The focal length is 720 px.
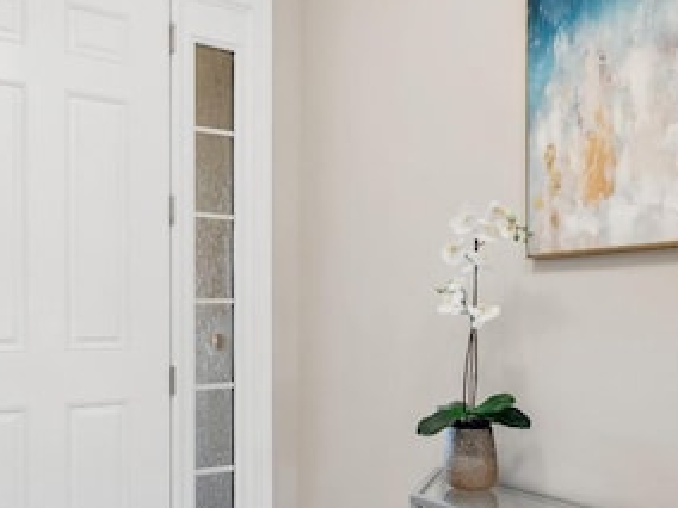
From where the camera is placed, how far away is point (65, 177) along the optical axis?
2.37 meters

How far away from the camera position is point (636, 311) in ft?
5.62

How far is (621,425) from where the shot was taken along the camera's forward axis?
1.71 metres

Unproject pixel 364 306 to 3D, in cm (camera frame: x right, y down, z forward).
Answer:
(8, 19, 255)

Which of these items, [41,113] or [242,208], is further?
[242,208]

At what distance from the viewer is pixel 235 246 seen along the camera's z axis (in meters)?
2.74

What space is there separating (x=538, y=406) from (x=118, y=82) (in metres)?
1.73

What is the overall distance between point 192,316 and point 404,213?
85cm

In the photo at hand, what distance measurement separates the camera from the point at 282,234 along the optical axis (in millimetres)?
2859

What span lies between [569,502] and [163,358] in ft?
4.69

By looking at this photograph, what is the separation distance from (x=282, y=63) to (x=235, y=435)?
1468 millimetres

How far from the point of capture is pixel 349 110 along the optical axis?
2.69m

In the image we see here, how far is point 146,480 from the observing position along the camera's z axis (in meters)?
2.45

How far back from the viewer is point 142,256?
8.19ft

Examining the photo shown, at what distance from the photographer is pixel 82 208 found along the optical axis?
239 centimetres

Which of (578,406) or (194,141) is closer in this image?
(578,406)

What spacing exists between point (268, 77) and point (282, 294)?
84cm

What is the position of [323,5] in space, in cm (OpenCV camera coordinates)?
(-7, -94, 288)

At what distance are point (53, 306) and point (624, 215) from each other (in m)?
1.72

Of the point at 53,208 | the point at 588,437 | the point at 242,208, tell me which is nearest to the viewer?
the point at 588,437

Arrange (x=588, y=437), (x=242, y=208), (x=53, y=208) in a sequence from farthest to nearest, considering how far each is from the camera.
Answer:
1. (x=242, y=208)
2. (x=53, y=208)
3. (x=588, y=437)

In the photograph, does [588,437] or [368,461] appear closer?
[588,437]

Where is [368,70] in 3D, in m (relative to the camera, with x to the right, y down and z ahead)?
(0.10, -0.63, 2.61)
